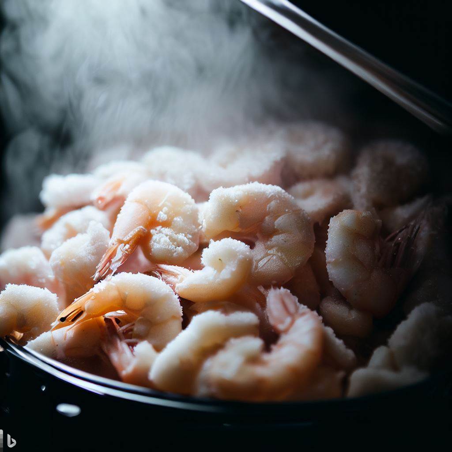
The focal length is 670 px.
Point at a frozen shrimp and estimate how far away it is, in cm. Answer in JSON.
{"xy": [131, 302], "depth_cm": 30.5}
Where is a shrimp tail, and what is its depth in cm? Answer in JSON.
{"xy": [118, 253], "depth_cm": 32.9}
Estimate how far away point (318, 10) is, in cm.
40.7
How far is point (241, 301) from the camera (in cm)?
31.6
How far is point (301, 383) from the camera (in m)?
0.269
